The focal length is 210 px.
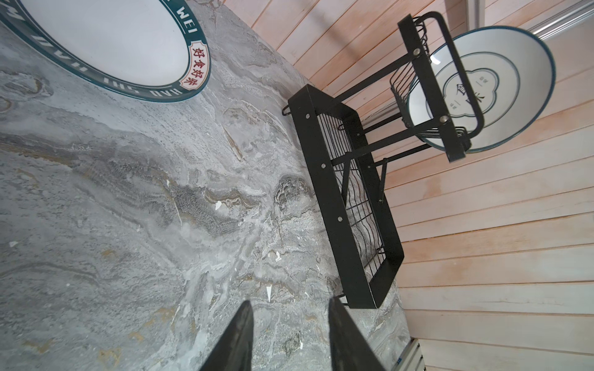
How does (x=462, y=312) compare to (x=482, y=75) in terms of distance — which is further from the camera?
(x=462, y=312)

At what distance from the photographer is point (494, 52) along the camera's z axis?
1.236 feet

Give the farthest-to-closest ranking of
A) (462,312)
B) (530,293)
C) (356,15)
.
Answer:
(462,312)
(530,293)
(356,15)

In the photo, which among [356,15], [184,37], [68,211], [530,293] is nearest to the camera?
[68,211]

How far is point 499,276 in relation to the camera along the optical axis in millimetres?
573

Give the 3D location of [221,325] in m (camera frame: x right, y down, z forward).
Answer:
(-0.077, 0.137, 0.229)

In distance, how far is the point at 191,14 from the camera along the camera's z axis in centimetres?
29.6

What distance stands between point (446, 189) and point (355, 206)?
0.368 meters

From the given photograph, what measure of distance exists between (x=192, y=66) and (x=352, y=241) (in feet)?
1.138

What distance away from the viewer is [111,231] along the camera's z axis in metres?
0.182

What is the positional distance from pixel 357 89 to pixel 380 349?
0.516 m

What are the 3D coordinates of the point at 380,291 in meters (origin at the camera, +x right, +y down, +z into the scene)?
(0.176, 0.186, 0.412)

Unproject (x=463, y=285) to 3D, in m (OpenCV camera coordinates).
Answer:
(0.513, 0.261, 0.618)

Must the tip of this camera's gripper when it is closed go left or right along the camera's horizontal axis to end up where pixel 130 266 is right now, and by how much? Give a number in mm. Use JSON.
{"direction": "left", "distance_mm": 142}

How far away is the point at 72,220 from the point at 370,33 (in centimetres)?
65.1

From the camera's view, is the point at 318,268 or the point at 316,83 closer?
the point at 318,268

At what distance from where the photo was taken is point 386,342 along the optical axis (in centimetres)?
50.2

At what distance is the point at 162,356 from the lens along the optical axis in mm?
184

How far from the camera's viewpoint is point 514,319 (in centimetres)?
54.6

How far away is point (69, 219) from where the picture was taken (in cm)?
16.5

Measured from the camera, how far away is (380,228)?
1.943 ft

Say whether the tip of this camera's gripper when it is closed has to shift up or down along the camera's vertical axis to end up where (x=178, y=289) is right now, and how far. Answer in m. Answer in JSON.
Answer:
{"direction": "down", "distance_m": 0.040}

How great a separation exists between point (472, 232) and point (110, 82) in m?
0.854

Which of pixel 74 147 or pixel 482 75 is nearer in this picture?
pixel 74 147

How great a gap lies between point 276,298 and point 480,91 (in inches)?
20.15

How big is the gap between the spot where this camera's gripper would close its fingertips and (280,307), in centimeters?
22.6

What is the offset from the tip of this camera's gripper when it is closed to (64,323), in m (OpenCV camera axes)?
(-0.162, 0.038, 0.055)
